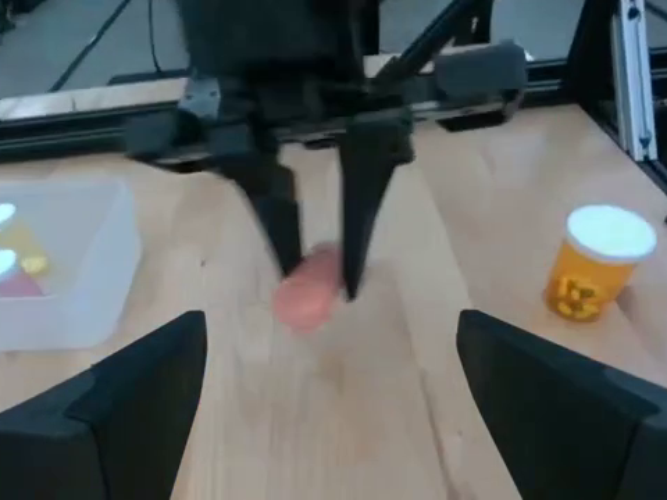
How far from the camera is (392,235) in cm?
37.2

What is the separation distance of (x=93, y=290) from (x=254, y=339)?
11.2cm

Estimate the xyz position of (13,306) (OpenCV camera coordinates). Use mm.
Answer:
(-201, 35, 264)

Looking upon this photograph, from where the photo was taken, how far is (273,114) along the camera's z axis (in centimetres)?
19.2

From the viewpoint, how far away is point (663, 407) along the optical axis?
0.065 m

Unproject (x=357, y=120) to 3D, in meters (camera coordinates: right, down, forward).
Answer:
(0.010, -0.056, 0.196)

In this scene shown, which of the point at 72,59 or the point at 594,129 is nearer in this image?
the point at 594,129

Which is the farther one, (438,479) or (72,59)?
(72,59)

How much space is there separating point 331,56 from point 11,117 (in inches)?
22.82

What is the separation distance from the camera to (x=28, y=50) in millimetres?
3062

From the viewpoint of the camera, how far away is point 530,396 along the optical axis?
0.270ft

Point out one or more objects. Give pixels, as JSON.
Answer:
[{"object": "clear plastic bin", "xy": [96, 278]}]

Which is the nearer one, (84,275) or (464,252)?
(84,275)

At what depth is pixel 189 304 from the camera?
0.330 meters

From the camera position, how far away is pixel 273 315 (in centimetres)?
32.1

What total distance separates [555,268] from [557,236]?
0.220ft

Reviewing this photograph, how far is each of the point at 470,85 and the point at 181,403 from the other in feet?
0.498

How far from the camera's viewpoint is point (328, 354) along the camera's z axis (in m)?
0.296
